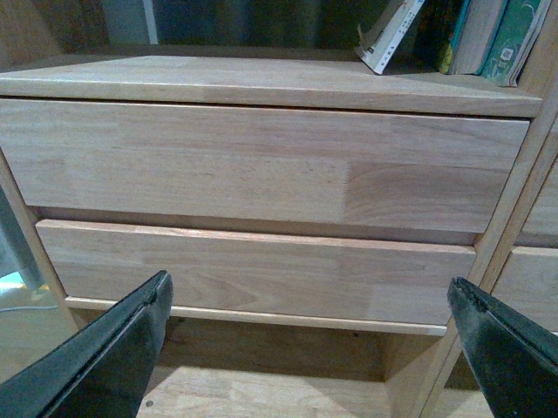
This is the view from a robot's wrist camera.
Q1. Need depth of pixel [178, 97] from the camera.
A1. 343mm

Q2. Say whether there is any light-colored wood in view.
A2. Yes, there is.

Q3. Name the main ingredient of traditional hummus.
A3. Chickpeas

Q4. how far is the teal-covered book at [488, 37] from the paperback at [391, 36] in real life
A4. 108mm

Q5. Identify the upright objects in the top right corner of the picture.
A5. They are books standing on a shelf.

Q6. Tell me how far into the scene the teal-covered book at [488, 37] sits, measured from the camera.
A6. 384mm

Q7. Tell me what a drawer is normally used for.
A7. A drawer is used for storing things out of sight.

